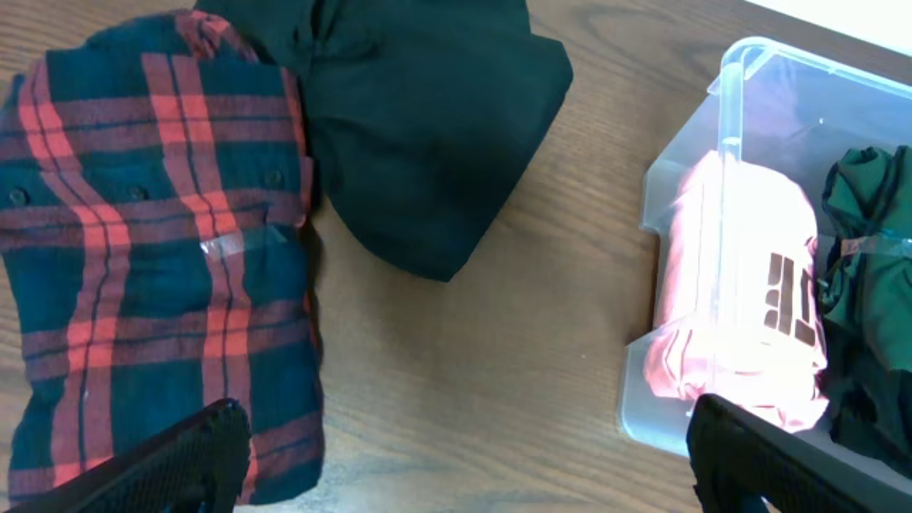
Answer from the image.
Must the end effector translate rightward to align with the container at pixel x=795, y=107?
Yes.
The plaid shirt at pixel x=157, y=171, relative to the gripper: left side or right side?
left
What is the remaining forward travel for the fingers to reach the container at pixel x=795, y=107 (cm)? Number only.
26.1
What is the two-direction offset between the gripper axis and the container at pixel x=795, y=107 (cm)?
23.4 to the right, then 2.6 up
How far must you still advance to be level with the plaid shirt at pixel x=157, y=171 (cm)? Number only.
19.3
